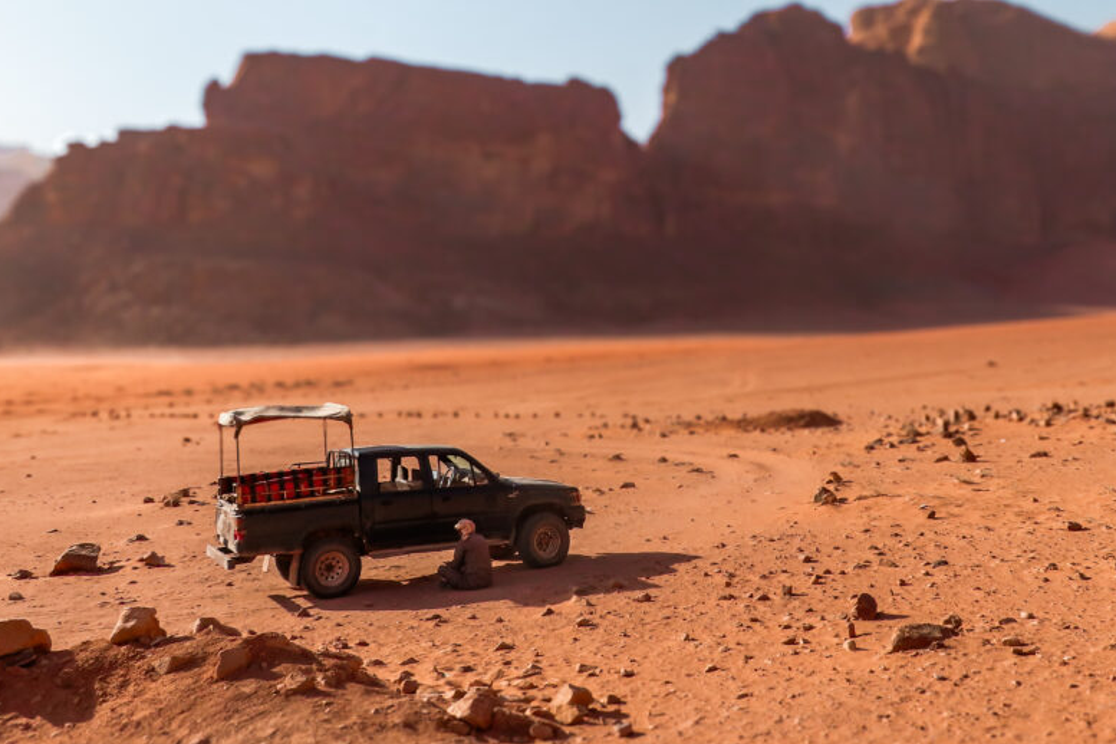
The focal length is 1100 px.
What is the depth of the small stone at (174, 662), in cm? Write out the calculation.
Endpoints: (154, 667), (199, 657)
True span ≈ 29.4 cm
Span in the image = √((199 − 154)² + (667 − 657)²) = 46 px
Depth = focal length × true span / span in the image = 1100 × 29.4 / 46 = 703.0 cm
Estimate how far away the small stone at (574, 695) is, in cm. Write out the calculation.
Endpoints: (551, 698), (594, 701)
True span ≈ 26.6 cm
Span in the image = √((594 − 551)² + (701 − 698)²) = 43 px
Depth = focal length × true span / span in the image = 1100 × 26.6 / 43 = 680.5 cm
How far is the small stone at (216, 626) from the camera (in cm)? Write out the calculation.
Endpoints: (191, 630), (241, 632)
True span ≈ 33.8 cm
Span in the image = √((241 − 191)² + (632 − 630)²) = 50 px
Depth = focal length × true span / span in the image = 1100 × 33.8 / 50 = 743.6 cm
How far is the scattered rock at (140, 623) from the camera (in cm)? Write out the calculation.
Endpoints: (110, 633), (165, 633)
True span ≈ 37.1 cm
Span in the image = 165 − 110 = 55 px
Depth = focal length × true span / span in the image = 1100 × 37.1 / 55 = 742.0 cm
